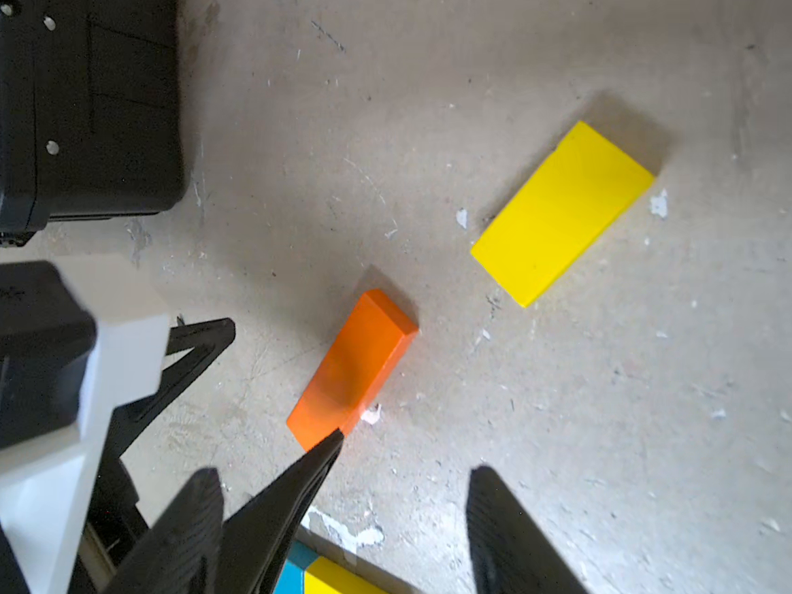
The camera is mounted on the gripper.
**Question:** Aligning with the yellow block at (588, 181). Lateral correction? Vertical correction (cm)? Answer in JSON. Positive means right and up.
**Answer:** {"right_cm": 8.6, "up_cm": 3.1}

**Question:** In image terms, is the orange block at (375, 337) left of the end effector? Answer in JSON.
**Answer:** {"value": false}

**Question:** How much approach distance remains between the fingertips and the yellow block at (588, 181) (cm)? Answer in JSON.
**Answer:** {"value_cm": 8.8}

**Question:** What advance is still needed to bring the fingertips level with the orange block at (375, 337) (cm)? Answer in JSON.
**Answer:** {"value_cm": 11.0}

